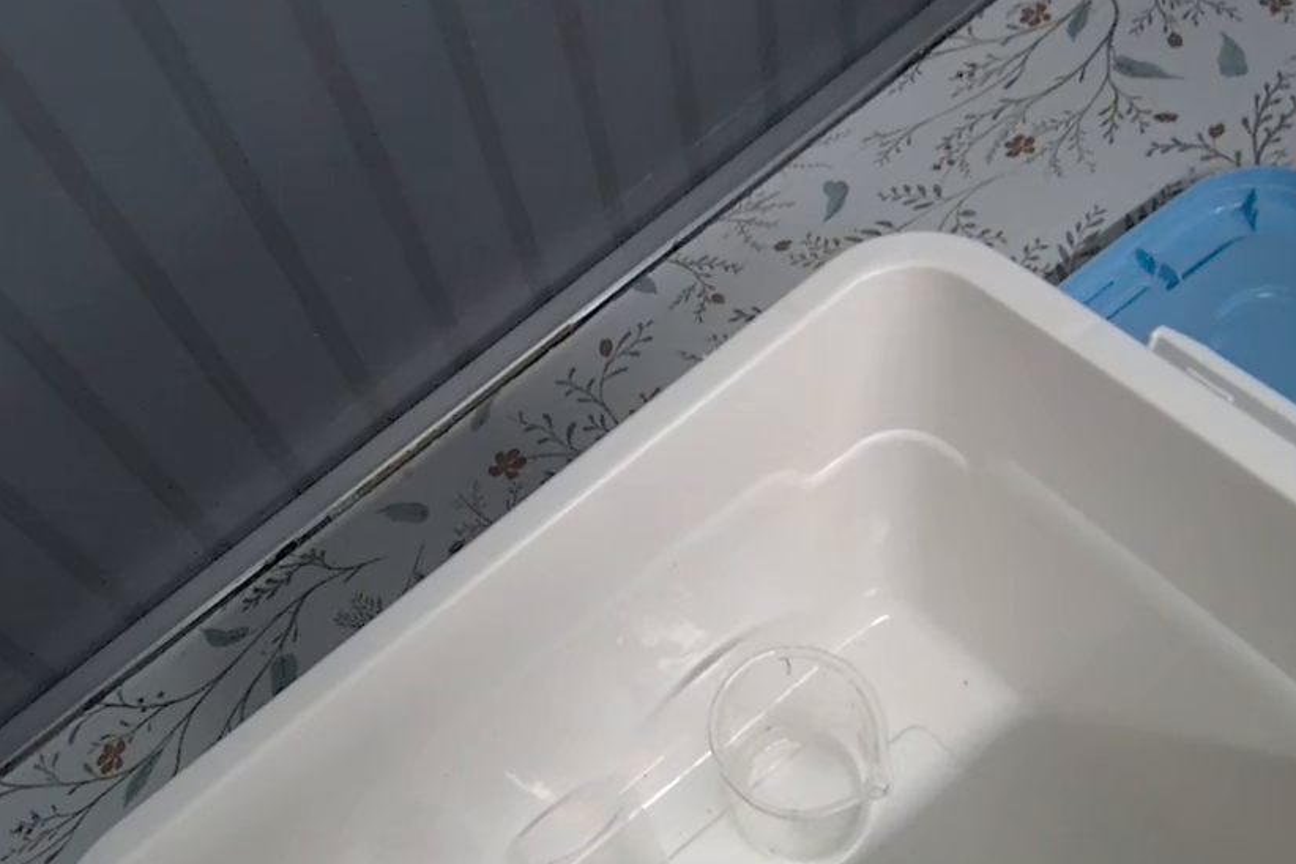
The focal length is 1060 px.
Q1. Panning a tight window horizontally from the small plastic cup at 792,705 toward the white handle at 1222,377: is that a pan to the left or right?
A1. right

Q2. Reading the picture like a line of English text, which of the white handle at 1222,377 or the small plastic cup at 792,705 would you reach last?
A2. the white handle

